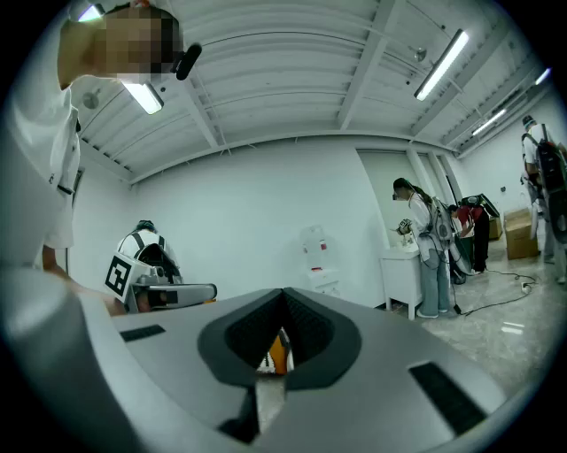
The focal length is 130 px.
Find the distance between the spot at (219,159) and the spot at (296,102). Answer in metres. A rough figure will do.
1.4
I'd like the distance from the camera to the spot at (332,262). Answer in metres. A rough figure will do.
1.6
How far does the spot at (255,104) sit from the spot at (330,149) (metres)? A rough figure will do.
1.3
Can you tell me which is farther away, the spot at (214,283) or the spot at (330,149)?
spot at (330,149)
